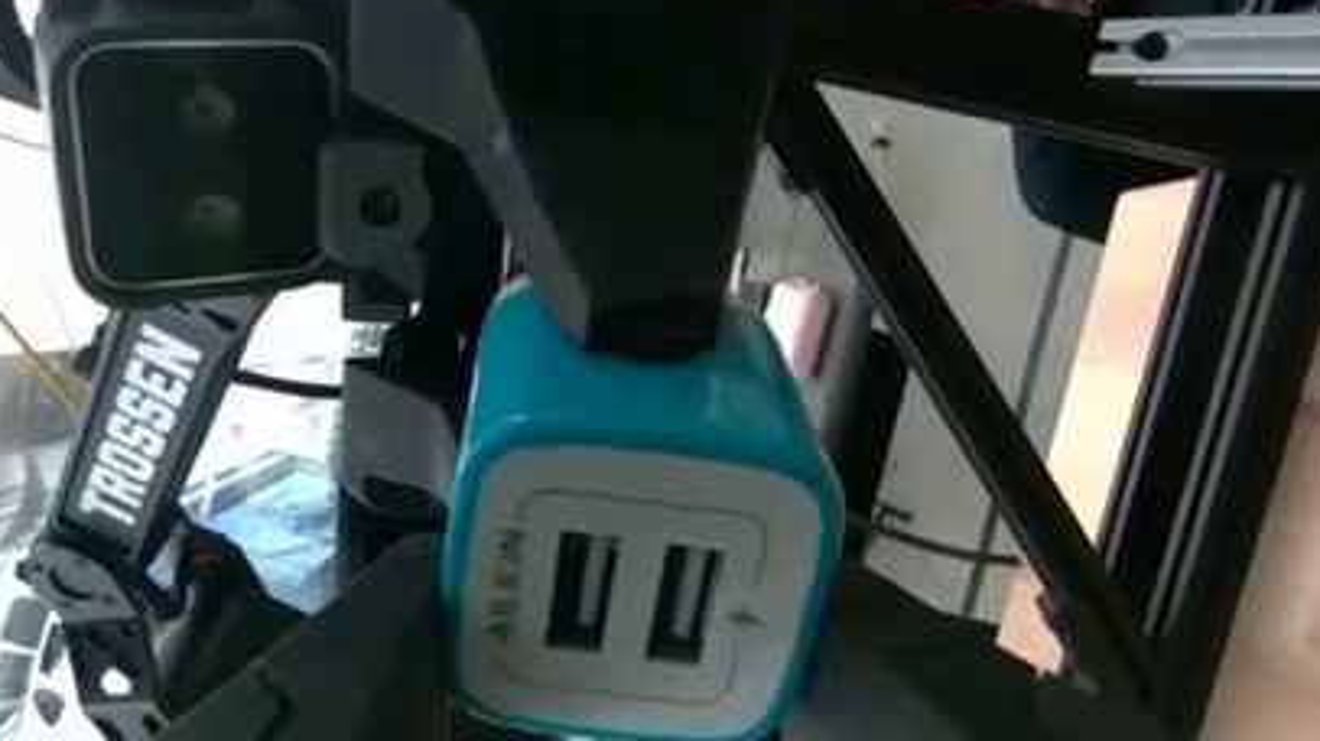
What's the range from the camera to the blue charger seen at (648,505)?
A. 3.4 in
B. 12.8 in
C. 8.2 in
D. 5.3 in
A. 3.4 in
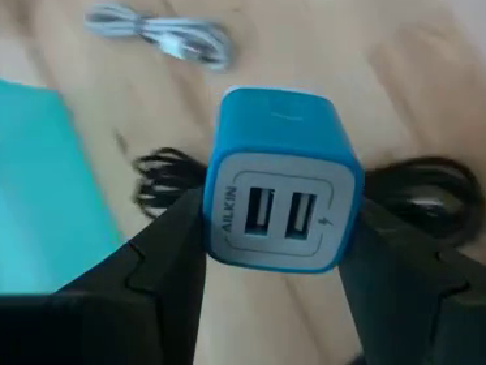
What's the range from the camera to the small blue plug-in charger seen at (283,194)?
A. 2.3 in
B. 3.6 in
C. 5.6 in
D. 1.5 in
B. 3.6 in
